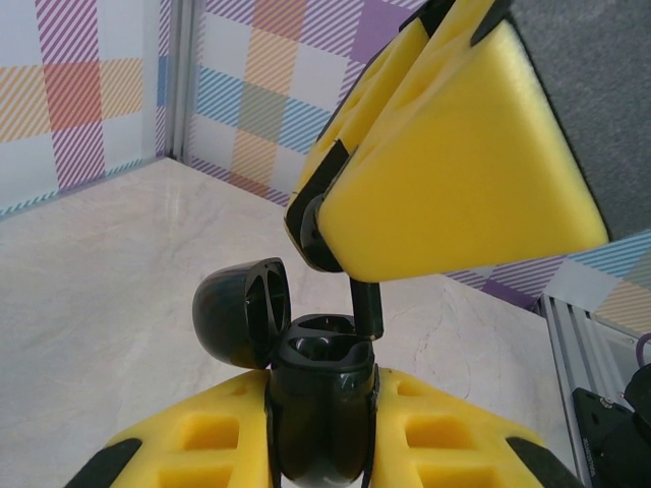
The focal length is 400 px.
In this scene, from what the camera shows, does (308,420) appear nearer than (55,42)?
Yes

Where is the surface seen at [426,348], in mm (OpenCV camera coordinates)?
(132, 127, 493)

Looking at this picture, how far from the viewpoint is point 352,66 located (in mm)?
635

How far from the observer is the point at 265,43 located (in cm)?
66.7

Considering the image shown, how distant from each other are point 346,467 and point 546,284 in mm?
712

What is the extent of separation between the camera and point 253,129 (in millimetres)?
743

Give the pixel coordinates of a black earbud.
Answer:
(366,305)

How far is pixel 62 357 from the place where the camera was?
0.360 metres

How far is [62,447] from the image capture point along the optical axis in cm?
29.9

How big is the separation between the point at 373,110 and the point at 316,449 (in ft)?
0.230

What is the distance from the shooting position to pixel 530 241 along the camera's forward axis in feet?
0.189

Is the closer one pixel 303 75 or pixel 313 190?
pixel 313 190

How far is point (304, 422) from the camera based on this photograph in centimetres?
6.8

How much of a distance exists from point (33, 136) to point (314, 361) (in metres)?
0.610

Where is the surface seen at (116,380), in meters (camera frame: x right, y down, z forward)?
(-0.182, 0.121, 0.355)

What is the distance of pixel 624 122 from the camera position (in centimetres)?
5.4

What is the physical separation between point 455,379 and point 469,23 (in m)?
0.461

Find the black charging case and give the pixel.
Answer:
[321, 391]

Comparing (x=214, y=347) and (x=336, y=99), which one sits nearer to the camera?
(x=214, y=347)
